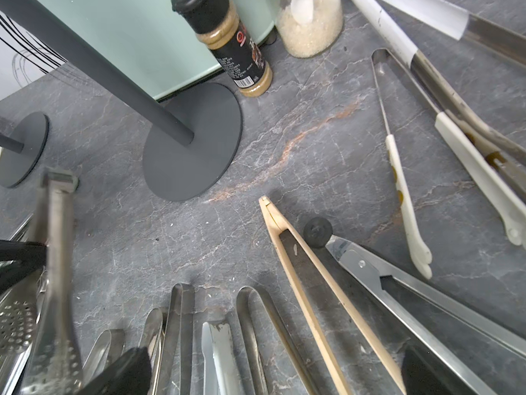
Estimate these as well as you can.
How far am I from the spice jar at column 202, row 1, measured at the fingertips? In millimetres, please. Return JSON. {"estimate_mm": 221}
